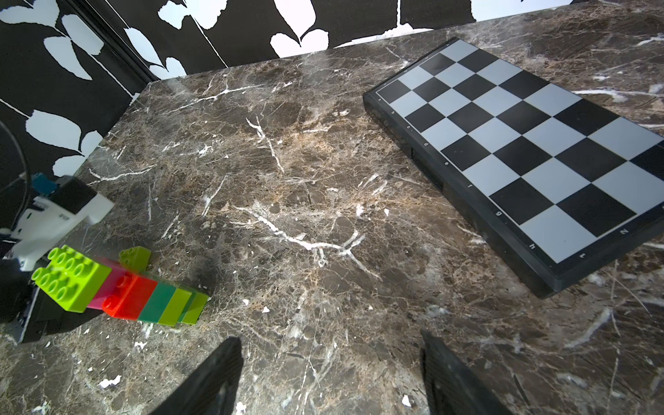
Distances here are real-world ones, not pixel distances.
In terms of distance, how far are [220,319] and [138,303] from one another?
0.084 meters

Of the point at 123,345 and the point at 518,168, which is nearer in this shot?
the point at 518,168

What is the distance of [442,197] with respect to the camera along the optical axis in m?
0.246

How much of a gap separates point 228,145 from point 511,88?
40.7 cm

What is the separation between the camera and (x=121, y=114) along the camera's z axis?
2.152ft

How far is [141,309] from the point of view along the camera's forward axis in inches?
7.86

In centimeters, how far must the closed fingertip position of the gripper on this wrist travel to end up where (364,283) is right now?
14.0

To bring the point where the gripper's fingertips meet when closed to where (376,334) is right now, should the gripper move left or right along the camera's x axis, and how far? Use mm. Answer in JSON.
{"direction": "right", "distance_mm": 42}

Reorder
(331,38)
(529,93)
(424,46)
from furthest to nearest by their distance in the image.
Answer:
(331,38)
(424,46)
(529,93)

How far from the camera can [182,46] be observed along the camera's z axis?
0.588m

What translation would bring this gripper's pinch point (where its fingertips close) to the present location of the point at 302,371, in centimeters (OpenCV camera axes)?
(-2.5, 8.4, 11.7)

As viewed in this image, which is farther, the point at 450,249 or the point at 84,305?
the point at 450,249

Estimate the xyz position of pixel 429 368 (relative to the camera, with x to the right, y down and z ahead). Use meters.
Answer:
(0.037, 0.054, 0.086)

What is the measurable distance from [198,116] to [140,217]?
0.751ft

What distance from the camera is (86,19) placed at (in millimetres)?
576

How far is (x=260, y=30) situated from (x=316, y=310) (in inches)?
21.78

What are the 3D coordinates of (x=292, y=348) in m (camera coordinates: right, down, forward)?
(-0.035, 0.121, 0.224)

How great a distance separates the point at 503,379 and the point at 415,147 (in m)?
0.200

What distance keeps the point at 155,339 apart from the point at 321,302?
0.209 meters

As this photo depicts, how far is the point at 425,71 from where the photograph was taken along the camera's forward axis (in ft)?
0.981

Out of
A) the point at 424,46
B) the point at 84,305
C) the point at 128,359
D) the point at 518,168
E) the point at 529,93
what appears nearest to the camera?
the point at 84,305

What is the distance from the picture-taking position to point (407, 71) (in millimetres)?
310

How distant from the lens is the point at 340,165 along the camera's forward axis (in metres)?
0.311

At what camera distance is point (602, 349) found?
0.527 feet

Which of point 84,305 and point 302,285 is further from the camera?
point 302,285

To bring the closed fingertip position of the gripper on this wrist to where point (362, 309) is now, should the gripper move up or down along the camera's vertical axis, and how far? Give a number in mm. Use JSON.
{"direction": "down", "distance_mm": 34}

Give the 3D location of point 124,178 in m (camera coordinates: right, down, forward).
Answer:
(-0.415, -0.066, 0.470)
